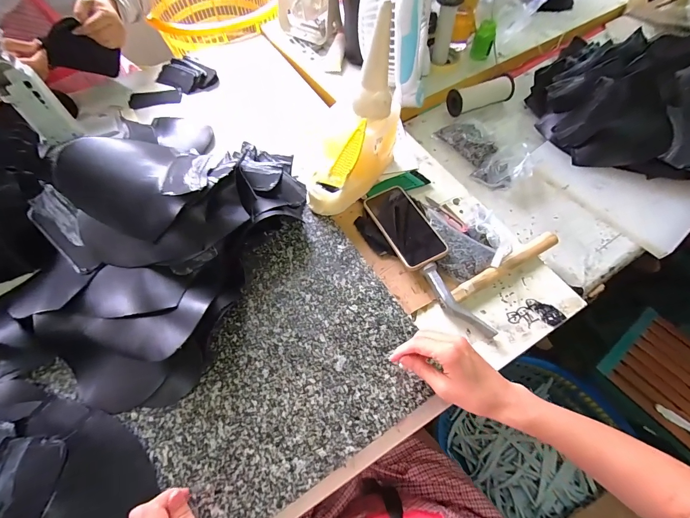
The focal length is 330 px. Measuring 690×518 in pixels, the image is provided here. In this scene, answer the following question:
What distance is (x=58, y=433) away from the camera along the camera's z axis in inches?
15.82

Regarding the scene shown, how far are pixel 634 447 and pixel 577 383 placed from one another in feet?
2.39

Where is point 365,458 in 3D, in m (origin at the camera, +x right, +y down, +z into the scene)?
(0.025, 0.250, 0.409)

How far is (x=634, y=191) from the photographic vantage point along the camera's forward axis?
24.32 inches

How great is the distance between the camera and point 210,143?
2.430 ft

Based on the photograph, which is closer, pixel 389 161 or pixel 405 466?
pixel 405 466

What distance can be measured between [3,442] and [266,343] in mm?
300

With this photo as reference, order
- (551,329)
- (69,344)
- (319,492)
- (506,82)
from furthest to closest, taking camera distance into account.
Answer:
(506,82) → (551,329) → (69,344) → (319,492)

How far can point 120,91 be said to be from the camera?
34.07 inches

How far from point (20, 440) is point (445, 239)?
2.018 ft

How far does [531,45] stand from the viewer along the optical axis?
872 millimetres

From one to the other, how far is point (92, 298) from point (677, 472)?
687 mm

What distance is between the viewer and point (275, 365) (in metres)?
0.46

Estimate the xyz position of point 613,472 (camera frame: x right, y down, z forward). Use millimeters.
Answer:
(273, 217, 332)

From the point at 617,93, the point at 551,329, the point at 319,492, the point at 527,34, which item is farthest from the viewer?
the point at 527,34

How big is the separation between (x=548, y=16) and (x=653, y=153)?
0.59 m

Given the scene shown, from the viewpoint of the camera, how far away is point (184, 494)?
363 millimetres

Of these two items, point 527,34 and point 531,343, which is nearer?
point 531,343

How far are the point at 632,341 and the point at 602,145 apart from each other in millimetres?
467

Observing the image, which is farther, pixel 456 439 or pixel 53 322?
pixel 456 439

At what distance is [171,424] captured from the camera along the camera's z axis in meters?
0.42

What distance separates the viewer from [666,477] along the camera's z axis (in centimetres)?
31.7

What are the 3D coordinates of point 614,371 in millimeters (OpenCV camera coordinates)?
(604, 253, 731)
